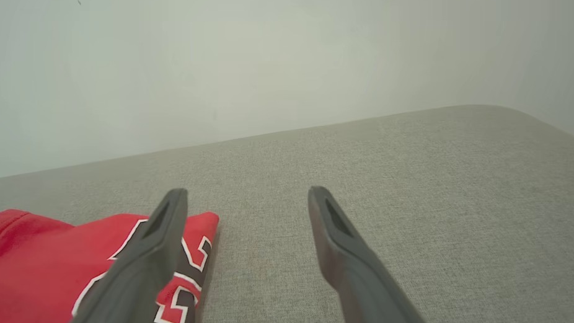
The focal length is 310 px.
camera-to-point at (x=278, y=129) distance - 0.628 m
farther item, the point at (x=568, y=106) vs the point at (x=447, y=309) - The point at (x=568, y=106)
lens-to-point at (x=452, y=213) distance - 0.252 m
